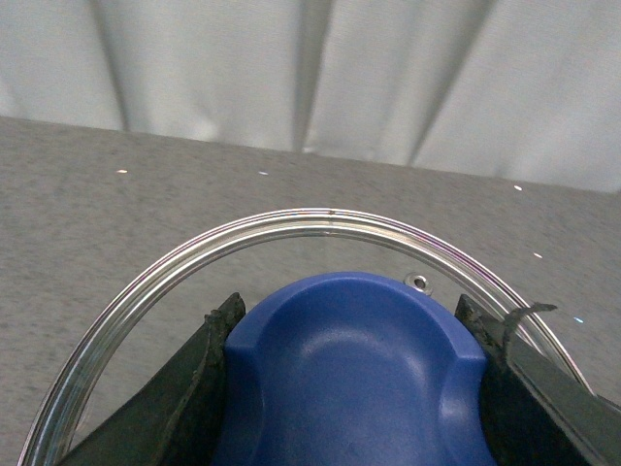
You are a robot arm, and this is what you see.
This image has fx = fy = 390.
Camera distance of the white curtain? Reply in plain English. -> Depth: 35.9 centimeters.
